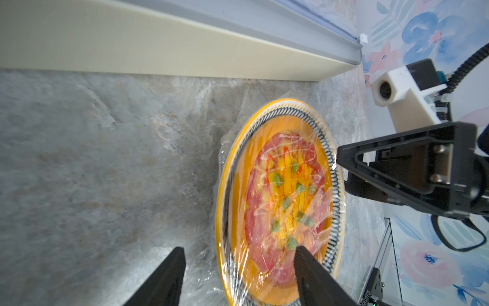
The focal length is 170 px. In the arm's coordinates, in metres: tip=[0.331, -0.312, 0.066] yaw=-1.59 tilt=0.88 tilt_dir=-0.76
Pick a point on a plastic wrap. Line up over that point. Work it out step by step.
Plastic wrap: at (281, 208)
Where the gripper would land: (218, 240)
Gap right in the picture ≈ 0.074 m
Gap up in the picture ≈ 0.012 m
Picture right, in the arm's axes = (cos(yaw), sin(yaw)) = (cos(-1.59), sin(-1.59)) = (-0.019, -1.000)
Picture up, in the arm's axes = (-sin(yaw), cos(yaw)) = (1.000, -0.019)
Move = gap right × picture right + gap up × picture up = 0.074 × (-0.019, -1.000) + 0.012 × (1.000, -0.019) = (0.011, -0.074) m
New position = tip + move = (0.331, -0.312) + (0.011, -0.074) = (0.342, -0.386) m
Distance to move = √(0.011² + (-0.074)²) = 0.075 m
Already lined up (within 0.02 m)? 0.075 ≥ 0.02, so no
